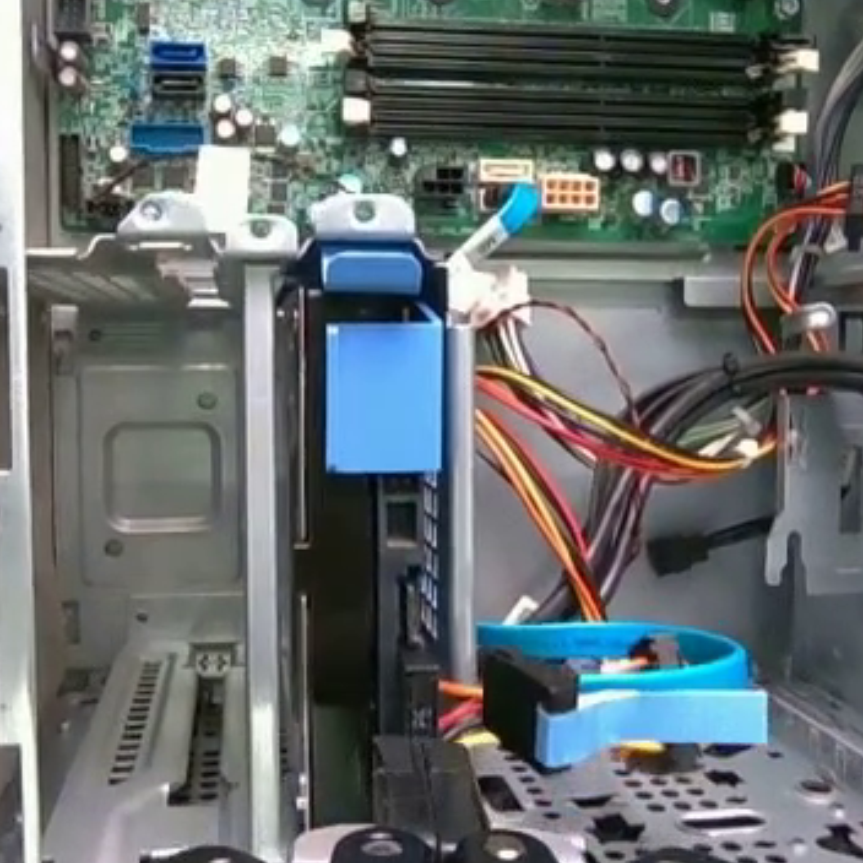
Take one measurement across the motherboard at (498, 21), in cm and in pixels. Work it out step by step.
Real size ≈ 24.0 cm
Opposite edges: (52, 17), (800, 24)
Size in the image = sqrt((800 - 52)^2 + (24 - 17)^2) = 748 px
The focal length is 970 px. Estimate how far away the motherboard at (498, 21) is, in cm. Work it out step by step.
Depth = focal length * real size / size in the image = 970 * 24.0 / 748 = 31.1 cm
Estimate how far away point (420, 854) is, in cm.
11.0
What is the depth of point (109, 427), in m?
0.314
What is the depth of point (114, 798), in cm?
20.4
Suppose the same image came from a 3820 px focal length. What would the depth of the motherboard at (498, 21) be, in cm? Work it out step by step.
Depth = focal length * real size / size in the image = 3820 * 24.0 / 748 = 122.6 cm
